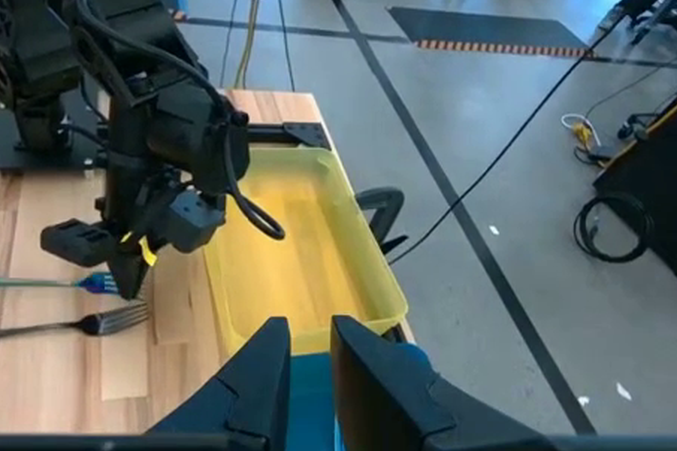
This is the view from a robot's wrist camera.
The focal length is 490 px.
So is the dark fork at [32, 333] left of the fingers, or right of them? left
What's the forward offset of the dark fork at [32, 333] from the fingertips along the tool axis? 30.8 cm
